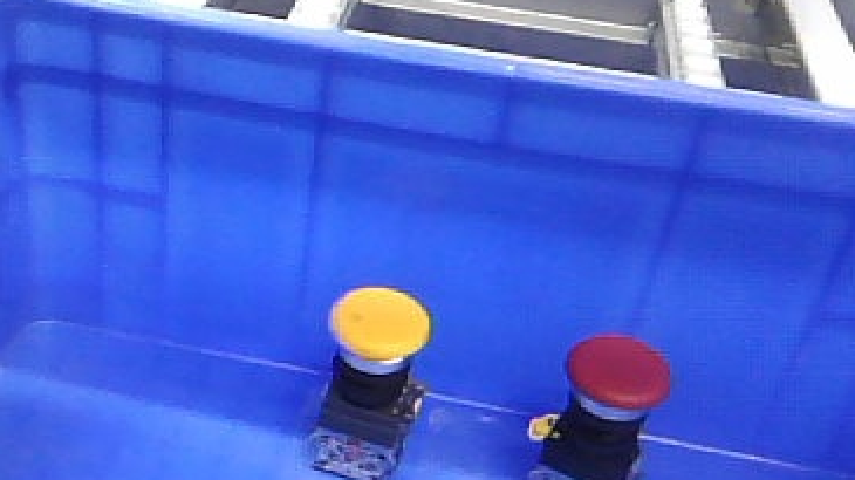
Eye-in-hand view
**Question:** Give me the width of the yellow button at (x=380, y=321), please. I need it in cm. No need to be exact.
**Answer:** About 4 cm.

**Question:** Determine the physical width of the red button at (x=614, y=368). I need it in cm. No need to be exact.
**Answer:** About 4 cm.

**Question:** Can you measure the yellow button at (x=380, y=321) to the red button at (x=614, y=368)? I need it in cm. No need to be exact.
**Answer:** About 9 cm.

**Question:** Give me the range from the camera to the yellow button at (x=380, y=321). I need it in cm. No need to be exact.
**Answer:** About 42 cm.

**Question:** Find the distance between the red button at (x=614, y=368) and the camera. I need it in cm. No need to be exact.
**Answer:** About 41 cm.

